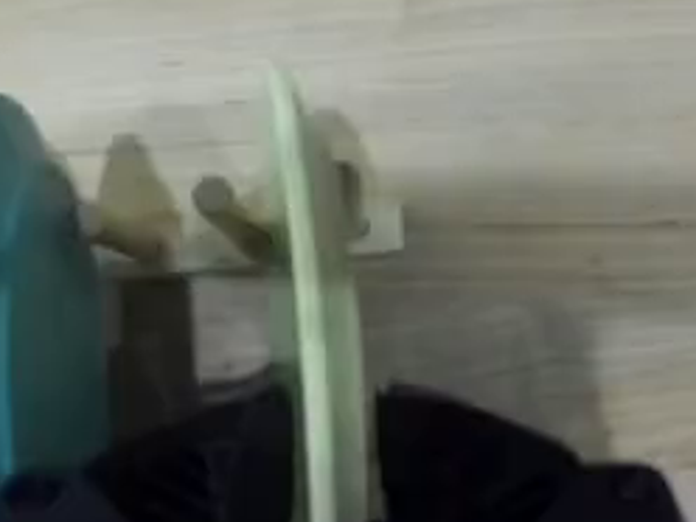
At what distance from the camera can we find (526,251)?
0.266 meters

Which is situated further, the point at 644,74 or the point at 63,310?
the point at 644,74

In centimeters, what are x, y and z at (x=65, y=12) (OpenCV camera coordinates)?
(-7.5, -6.6, 27.7)

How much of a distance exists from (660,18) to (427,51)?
2.38 inches

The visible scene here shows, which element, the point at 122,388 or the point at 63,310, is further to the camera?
the point at 122,388

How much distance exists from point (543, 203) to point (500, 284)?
2.4cm

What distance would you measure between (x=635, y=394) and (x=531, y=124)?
74mm

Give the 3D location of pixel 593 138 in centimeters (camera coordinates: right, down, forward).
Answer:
(6.3, -3.1, 26.9)

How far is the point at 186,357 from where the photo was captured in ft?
0.865

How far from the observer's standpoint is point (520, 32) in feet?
0.894

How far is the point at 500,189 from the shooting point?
0.268 meters

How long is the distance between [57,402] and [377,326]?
0.301ft

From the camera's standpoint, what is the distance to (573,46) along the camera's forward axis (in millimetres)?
272

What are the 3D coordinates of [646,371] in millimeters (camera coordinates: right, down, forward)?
(76, 28, 261)

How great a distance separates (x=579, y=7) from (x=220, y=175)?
0.337ft

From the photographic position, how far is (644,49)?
0.271 meters

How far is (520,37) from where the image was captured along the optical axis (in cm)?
27.2

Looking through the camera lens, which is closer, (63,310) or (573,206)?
(63,310)

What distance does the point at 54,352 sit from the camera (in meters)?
0.201

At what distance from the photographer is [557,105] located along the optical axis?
0.886 ft

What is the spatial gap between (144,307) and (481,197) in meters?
0.092
